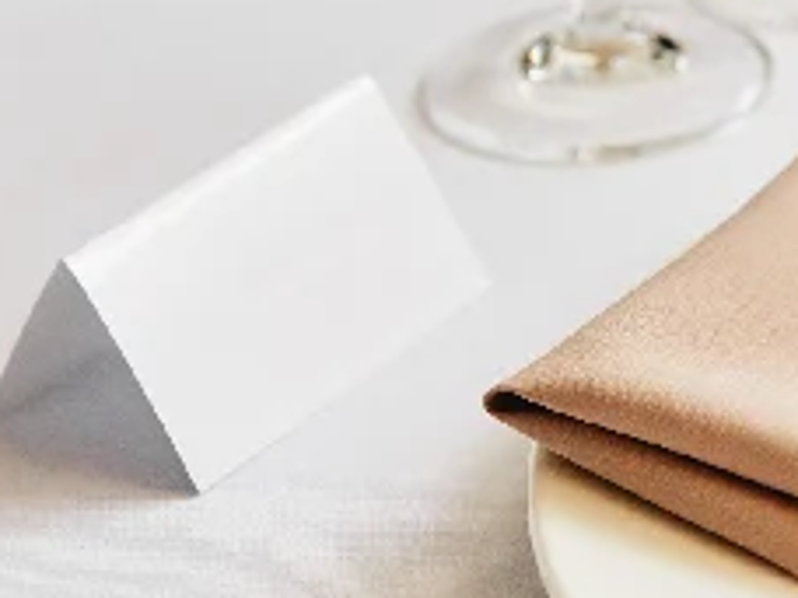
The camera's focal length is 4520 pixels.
Input: How big is the wine glass base at (593, 85) along its longest side (centimetres)?
Output: 7.4
Input: How far do you reckon the white place card at (253, 288) is from the wine glass base at (593, 85) (centimetres)?
Output: 13.9
